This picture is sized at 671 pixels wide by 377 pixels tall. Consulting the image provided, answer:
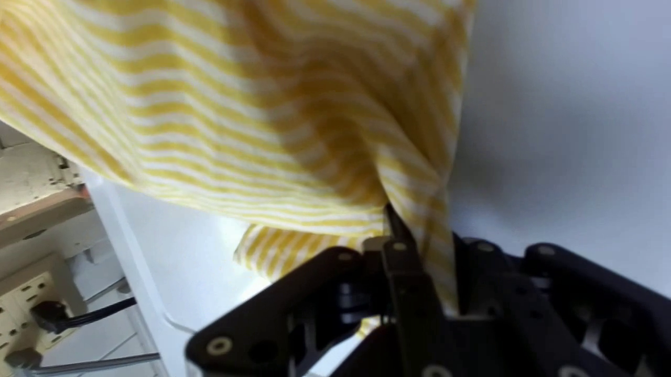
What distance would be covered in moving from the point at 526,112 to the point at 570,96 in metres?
0.014

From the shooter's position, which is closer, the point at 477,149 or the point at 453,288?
the point at 453,288

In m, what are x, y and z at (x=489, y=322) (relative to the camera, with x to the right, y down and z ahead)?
(0.036, 0.032, 0.093)

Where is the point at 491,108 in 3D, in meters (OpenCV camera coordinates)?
(0.056, -0.030, 0.141)

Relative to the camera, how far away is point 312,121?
137mm

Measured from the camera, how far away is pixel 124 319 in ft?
1.880

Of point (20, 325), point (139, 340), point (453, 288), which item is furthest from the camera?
point (139, 340)

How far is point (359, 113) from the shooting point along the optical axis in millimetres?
137

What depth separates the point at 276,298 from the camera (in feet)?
0.327

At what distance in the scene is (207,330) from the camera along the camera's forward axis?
0.089 m

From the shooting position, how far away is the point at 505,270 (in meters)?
0.109

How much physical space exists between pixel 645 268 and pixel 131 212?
32.9 centimetres

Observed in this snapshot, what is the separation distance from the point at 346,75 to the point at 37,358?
17.93 inches

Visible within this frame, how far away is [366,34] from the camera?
129 millimetres

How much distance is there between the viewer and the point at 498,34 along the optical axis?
0.132 meters

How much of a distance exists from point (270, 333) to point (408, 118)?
0.296ft

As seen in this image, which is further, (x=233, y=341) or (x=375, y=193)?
(x=375, y=193)
